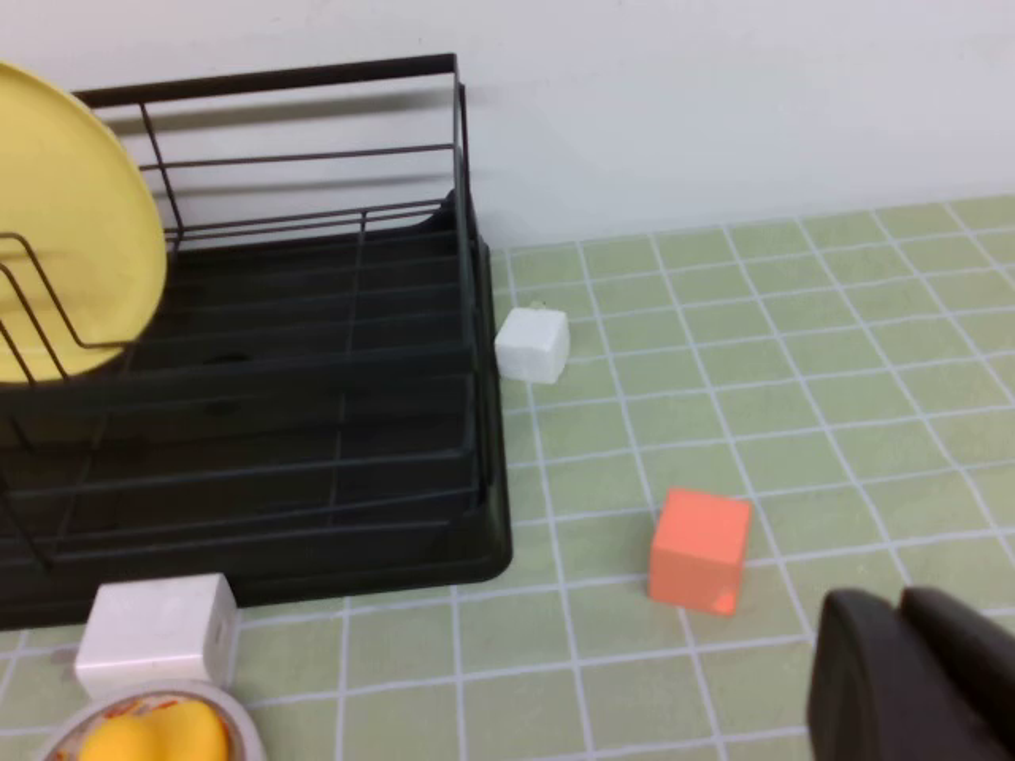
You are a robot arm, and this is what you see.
Q: I need the width of the orange cube at [700, 549]. Report lengths in m. No need to be exact. Number only.
A: 0.04
Q: What gripper opening do I need for the white cube at [530, 344] (m)? No need to be exact. Number only.
A: 0.05
Q: ok so the white cube at [530, 344] and the orange cube at [700, 549], which one is further away from the camera in this shot
A: white cube
